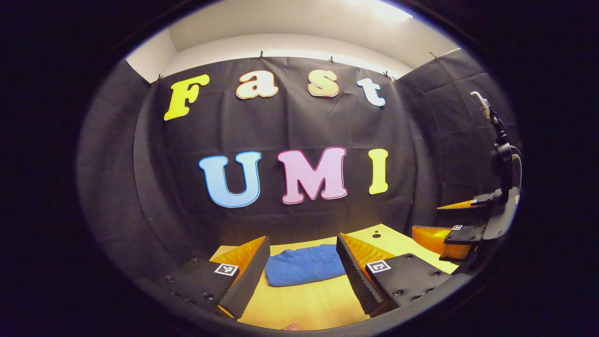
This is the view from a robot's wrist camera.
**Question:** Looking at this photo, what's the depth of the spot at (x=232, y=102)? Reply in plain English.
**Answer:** Looks like 645 mm.

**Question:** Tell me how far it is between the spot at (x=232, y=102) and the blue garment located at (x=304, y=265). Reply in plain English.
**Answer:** I'd say 937 mm.

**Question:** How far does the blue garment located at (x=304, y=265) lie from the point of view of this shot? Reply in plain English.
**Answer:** Roughly 516 mm.

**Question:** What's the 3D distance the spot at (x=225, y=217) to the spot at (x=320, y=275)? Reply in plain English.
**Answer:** It's about 575 mm.

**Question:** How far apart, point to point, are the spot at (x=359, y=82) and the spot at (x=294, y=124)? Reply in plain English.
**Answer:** Looks like 563 mm.

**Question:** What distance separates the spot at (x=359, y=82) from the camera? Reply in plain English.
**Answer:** Roughly 735 mm from the viewpoint.

